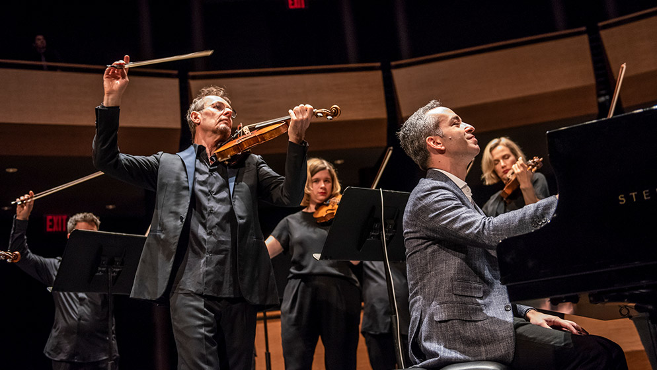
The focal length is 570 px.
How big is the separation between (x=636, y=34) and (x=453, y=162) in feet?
18.9

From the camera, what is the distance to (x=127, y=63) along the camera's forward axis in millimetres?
2256

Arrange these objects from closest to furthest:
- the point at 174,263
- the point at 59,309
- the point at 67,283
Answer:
the point at 174,263 → the point at 67,283 → the point at 59,309

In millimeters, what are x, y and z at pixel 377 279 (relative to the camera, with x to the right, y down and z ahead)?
(348, 679, 4059)

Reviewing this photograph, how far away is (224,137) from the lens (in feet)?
8.30

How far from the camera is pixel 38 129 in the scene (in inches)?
244

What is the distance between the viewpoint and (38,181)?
7.21 meters

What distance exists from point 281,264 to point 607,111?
4.77m

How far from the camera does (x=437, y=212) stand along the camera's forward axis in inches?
69.4

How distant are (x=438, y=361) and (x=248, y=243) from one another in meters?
0.90

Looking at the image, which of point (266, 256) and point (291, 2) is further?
point (291, 2)

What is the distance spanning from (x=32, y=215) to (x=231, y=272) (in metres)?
7.38

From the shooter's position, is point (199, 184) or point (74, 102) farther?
point (74, 102)

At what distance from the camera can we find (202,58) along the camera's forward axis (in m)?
8.09

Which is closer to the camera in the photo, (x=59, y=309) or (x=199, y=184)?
(x=199, y=184)

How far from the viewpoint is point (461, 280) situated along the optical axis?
170cm

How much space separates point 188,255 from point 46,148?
5005 millimetres

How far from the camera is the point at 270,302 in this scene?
7.24 ft

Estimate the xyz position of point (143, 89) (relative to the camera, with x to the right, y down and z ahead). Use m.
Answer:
(-2.20, -1.13, 6.71)

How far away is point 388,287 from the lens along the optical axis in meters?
2.61

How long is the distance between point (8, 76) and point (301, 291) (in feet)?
15.4

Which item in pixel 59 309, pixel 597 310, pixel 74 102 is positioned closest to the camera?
pixel 597 310

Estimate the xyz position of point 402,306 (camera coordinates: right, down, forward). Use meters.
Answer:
(0.51, 0.85, 3.95)
